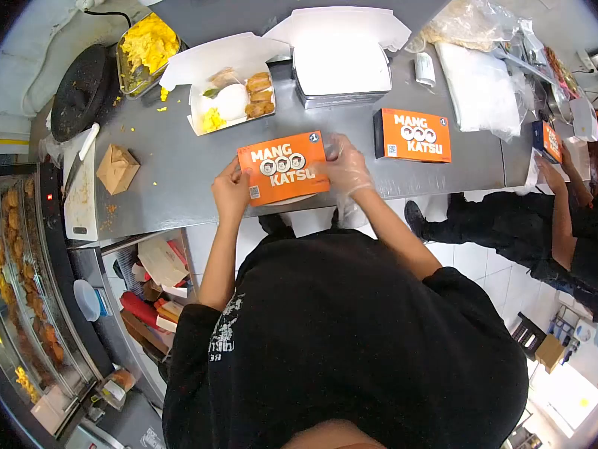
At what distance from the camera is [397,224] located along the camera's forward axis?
367mm

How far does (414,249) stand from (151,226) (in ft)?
2.033

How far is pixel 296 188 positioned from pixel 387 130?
228 millimetres

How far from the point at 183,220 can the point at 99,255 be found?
1.312 feet

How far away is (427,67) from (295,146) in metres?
0.413

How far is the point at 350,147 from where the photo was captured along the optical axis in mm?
396

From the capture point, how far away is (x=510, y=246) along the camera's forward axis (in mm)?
632

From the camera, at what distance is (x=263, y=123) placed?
19.51 inches

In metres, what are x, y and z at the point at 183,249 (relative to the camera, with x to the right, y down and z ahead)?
(-0.699, 0.153, 1.261)

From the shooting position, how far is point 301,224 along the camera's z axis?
1.311 metres

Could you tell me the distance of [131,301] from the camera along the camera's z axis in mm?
1200

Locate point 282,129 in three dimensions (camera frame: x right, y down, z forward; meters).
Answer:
(-0.039, -0.219, 0.499)

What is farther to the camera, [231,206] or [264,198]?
[264,198]

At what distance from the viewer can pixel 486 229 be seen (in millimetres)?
773

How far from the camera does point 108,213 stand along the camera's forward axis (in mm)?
514

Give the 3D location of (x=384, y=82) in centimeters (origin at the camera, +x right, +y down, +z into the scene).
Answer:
(17.9, -30.4, 39.8)

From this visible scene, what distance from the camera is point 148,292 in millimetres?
1255

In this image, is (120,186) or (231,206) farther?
(120,186)

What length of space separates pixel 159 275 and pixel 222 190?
35.62 inches

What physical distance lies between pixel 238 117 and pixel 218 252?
296mm
